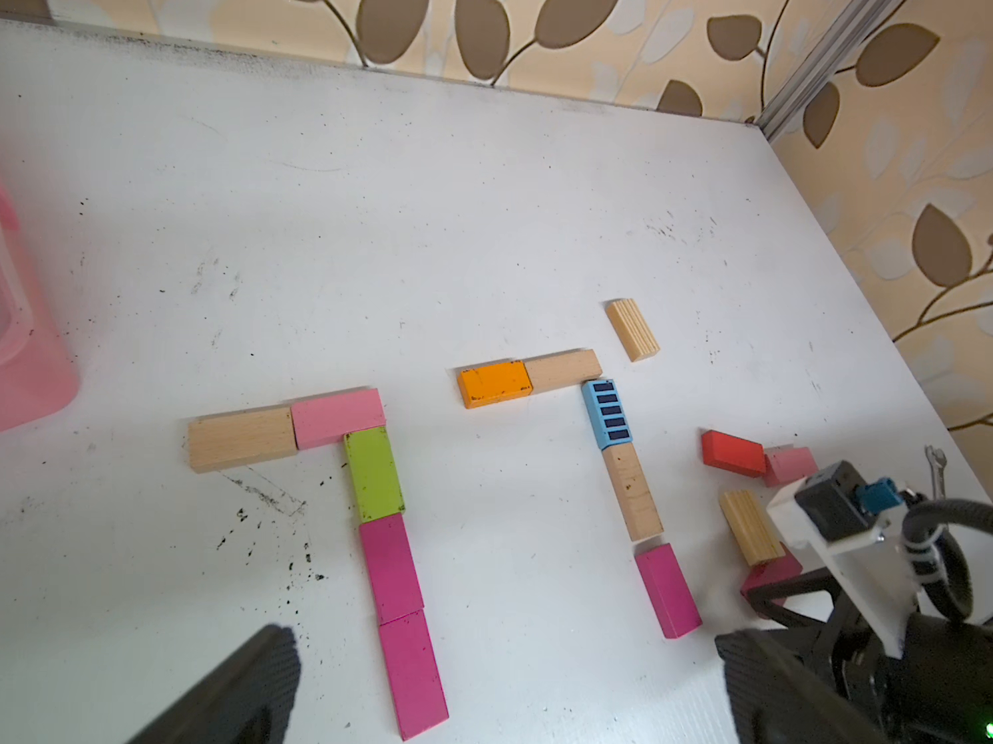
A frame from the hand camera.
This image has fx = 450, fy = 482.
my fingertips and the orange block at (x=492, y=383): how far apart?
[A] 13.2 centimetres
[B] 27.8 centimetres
B
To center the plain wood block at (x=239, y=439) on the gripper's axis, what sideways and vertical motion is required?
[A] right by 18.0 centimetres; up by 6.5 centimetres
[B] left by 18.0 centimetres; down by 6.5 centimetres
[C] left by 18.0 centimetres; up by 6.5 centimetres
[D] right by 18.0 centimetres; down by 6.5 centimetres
B
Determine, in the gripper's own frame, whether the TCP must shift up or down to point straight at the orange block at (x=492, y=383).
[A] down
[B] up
A
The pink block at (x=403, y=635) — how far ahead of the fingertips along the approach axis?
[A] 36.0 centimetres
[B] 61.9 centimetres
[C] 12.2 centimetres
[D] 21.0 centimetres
C
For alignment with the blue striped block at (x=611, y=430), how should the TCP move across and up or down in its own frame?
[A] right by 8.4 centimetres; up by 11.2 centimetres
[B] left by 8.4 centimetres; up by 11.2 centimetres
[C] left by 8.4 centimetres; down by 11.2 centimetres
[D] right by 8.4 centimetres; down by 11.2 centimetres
D
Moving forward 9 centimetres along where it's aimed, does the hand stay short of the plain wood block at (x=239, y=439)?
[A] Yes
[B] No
A
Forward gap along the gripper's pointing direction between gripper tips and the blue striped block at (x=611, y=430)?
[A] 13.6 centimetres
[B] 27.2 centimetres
B
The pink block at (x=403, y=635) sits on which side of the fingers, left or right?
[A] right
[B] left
B
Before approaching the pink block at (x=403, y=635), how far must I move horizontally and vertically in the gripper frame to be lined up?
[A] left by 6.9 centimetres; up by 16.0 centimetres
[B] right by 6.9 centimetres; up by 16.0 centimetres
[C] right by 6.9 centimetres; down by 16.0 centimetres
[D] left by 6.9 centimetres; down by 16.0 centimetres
D
